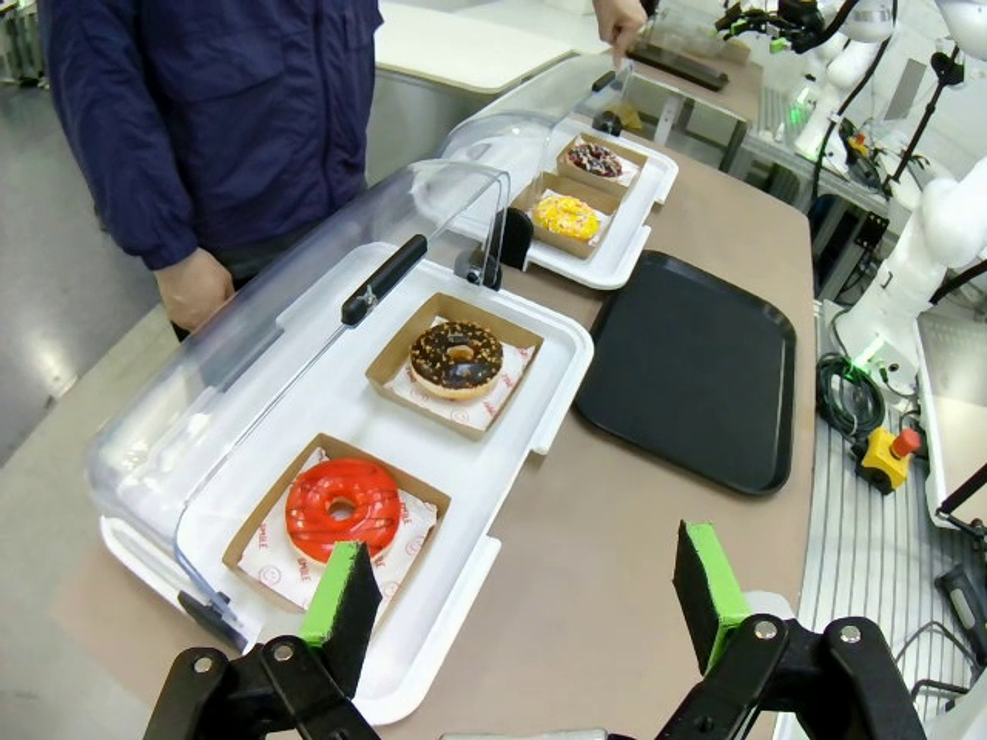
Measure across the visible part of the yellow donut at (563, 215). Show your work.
Physical span ≈ 8.9 cm
Edge pixels: (537, 206), (599, 226)
Span in the image = √((599 - 537)² + (226 - 206)²) = 65 px
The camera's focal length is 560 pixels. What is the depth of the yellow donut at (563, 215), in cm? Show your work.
Depth = focal length · physical span / span in the image = 560 · 8.9 / 65 = 76.7 cm
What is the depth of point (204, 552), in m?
0.405
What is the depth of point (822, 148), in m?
1.246
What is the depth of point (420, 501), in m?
0.459
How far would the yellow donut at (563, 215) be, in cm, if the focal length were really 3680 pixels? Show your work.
Depth = focal length · physical span / span in the image = 3680 · 8.9 / 65 = 503.9 cm
